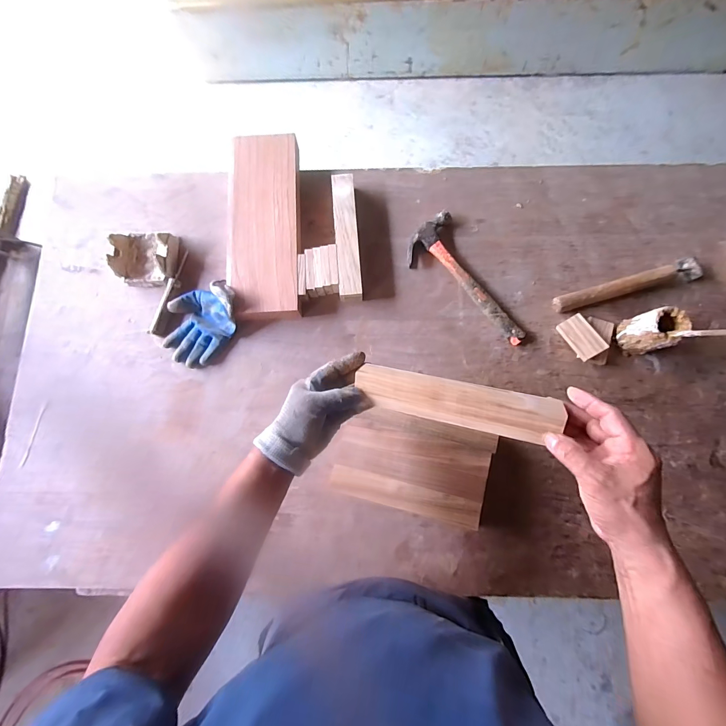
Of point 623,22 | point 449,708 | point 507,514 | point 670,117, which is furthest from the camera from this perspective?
point 670,117

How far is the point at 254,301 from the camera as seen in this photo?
0.64 meters

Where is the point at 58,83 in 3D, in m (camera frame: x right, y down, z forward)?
(-1.250, -1.146, 1.394)

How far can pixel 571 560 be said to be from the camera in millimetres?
570

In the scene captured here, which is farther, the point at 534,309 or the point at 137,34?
the point at 137,34

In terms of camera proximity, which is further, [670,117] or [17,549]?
[670,117]

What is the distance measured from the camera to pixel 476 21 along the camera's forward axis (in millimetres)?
1316

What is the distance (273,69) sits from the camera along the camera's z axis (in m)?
1.50

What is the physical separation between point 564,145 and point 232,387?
1.70m

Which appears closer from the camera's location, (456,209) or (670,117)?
(456,209)

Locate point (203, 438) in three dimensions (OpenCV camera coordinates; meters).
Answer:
(-0.303, 0.144, 0.644)

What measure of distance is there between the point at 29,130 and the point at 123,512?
1.80 metres

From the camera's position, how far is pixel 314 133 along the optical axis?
151.3 cm

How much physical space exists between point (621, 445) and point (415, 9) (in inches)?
68.40

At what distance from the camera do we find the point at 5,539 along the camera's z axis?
1.976 feet

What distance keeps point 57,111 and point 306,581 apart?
6.795 feet

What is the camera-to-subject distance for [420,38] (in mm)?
1395

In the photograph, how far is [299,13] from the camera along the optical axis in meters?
1.34

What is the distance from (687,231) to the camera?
0.65 m

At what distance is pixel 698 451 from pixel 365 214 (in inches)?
29.32

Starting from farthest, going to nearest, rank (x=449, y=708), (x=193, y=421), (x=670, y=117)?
1. (x=670, y=117)
2. (x=193, y=421)
3. (x=449, y=708)

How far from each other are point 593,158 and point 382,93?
3.172ft

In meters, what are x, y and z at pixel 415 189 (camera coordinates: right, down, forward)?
(0.107, -0.358, 0.699)
